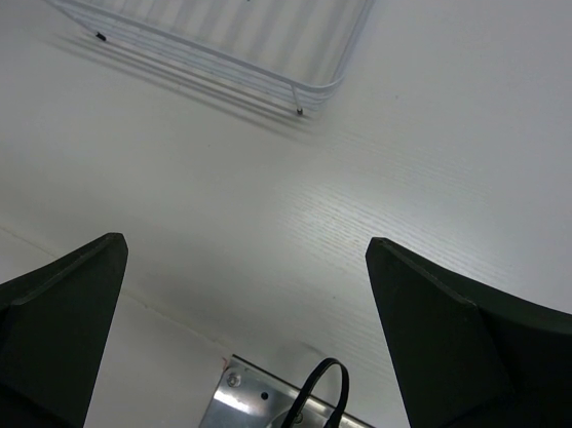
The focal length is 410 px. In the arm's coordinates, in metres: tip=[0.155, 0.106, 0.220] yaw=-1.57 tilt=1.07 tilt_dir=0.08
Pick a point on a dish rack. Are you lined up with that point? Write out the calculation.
Dish rack: pixel (258, 16)
Spot straight below the gripper: (282, 261)
Offset right in the image ≈ -0.020 m
Offset up in the image ≈ 0.252 m
Image right, in the arm's axes = (cos(yaw), sin(yaw)) = (cos(-1.57), sin(-1.57)) = (0.001, -1.000)
Image up, in the arm's axes = (-sin(yaw), cos(yaw)) = (1.000, 0.001)
Move = offset right × image right + offset up × image up = -0.020 × (0.001, -1.000) + 0.252 × (1.000, 0.001) = (0.252, 0.020) m
Target = tip + move = (0.155, 0.106) + (0.252, 0.020) = (0.407, 0.126) m
Distance to move = √(0.252² + 0.020²) = 0.253 m
Lined up (within 0.02 m)? 0.253 ≥ 0.02, so no
